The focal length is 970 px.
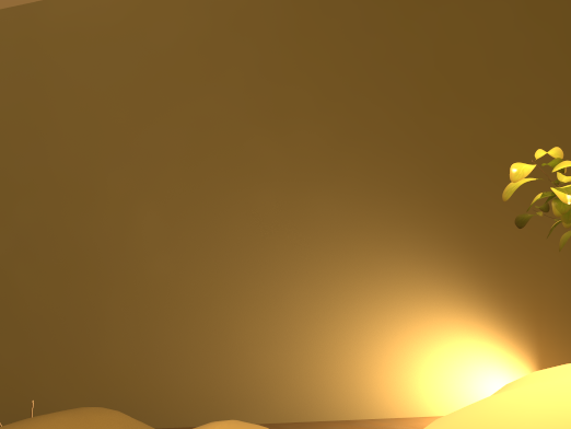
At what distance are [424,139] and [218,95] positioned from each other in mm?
1115

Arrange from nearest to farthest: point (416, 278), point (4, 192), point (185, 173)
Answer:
point (416, 278), point (185, 173), point (4, 192)

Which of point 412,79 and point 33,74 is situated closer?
point 412,79

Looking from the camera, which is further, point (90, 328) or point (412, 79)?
point (90, 328)

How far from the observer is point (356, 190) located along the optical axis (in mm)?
4802

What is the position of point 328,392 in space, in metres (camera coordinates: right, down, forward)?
(0.21, 0.87, 4.82)

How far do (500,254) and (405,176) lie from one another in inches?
22.9

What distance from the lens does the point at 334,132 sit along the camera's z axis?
4.85 m

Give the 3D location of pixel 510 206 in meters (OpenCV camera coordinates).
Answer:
(1.05, -0.04, 4.57)

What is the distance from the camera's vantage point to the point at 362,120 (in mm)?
4803

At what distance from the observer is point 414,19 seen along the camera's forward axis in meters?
4.74

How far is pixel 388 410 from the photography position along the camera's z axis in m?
4.72

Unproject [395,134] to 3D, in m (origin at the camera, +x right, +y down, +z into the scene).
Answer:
(0.54, -0.39, 4.75)

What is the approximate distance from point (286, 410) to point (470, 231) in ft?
4.20

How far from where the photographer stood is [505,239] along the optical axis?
4.57 metres

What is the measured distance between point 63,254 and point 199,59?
1.31m

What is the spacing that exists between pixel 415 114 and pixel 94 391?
2.25 meters

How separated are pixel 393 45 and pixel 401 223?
88 centimetres

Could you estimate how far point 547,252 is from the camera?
4.51 meters

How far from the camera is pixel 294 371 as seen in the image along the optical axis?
488 centimetres

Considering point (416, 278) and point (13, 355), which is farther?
point (13, 355)

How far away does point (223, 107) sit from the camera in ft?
16.5

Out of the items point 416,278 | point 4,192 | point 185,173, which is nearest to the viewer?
point 416,278
